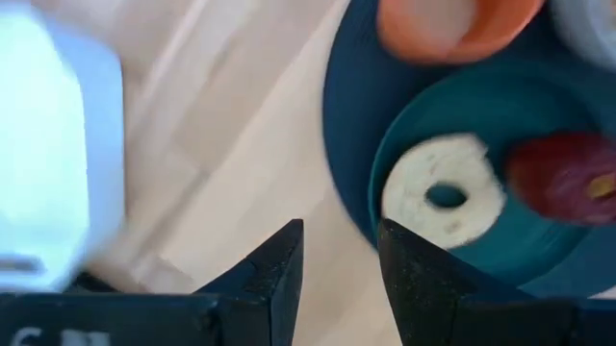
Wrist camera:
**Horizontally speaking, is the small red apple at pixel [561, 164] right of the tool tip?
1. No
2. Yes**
2

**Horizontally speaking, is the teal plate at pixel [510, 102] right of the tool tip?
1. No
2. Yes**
2

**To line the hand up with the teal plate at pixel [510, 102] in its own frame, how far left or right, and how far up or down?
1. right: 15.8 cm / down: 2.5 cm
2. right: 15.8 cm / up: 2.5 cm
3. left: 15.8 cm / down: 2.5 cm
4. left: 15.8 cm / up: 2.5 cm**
2

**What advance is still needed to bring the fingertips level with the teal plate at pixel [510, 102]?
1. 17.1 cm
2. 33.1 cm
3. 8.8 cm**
1

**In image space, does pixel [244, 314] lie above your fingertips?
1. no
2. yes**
1

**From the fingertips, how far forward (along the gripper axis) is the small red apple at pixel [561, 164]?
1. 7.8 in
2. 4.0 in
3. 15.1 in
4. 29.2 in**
2

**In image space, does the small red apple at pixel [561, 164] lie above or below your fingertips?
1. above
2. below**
1

